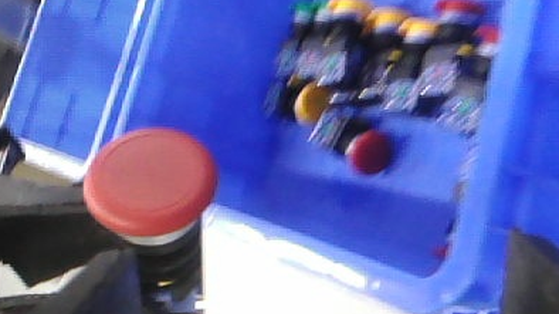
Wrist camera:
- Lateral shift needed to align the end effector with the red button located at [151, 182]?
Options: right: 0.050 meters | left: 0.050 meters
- left: 0.050 meters
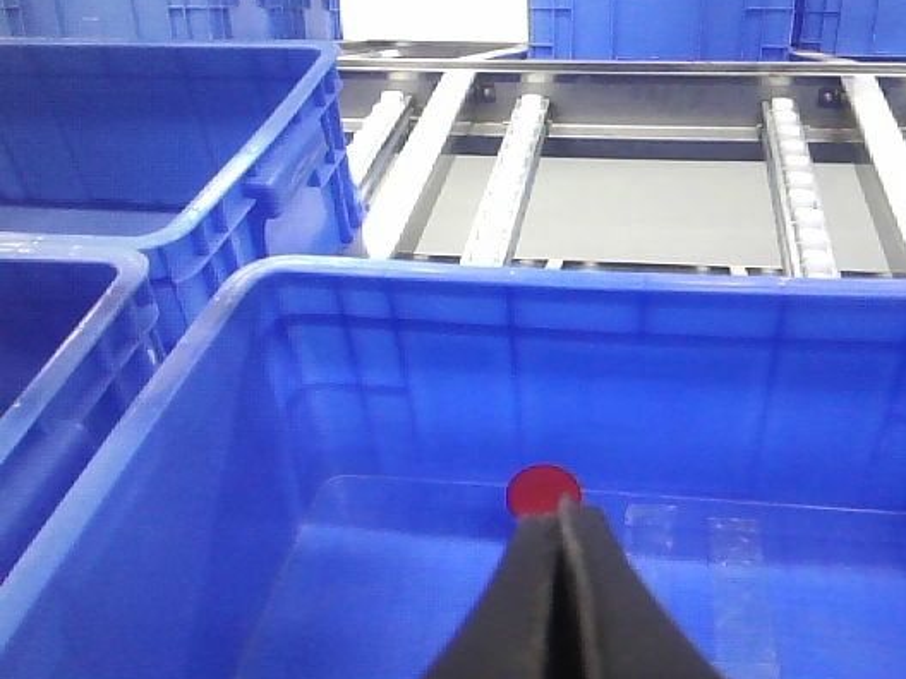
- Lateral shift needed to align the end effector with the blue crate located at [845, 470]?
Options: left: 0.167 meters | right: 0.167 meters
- right: 0.167 meters
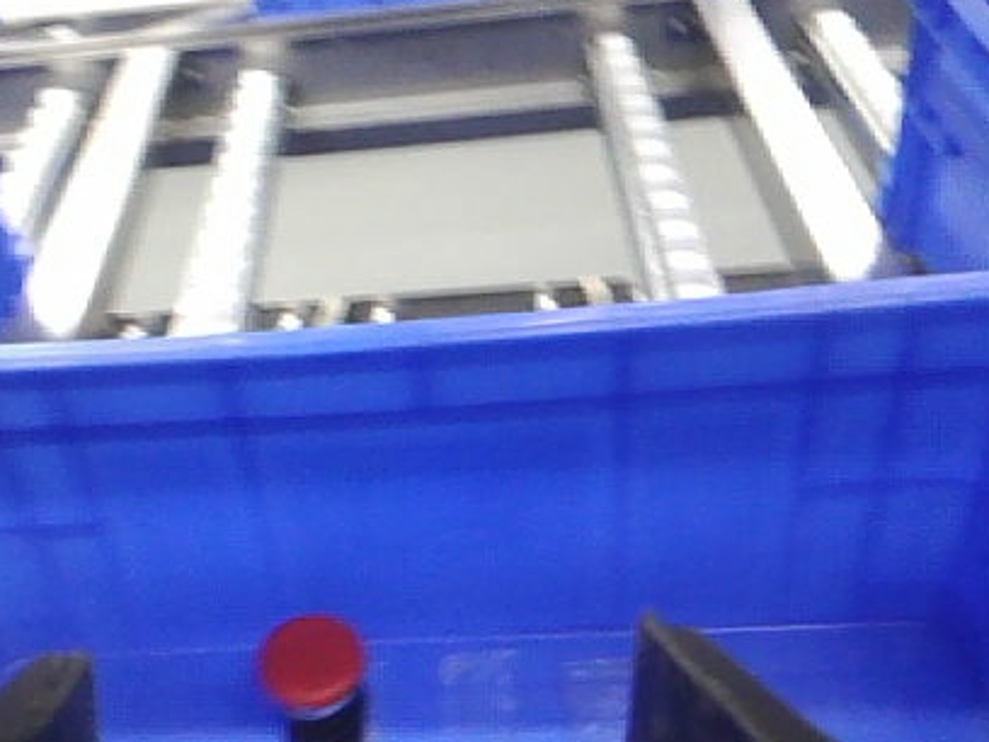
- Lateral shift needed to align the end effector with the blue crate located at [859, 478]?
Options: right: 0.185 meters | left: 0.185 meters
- right: 0.185 meters
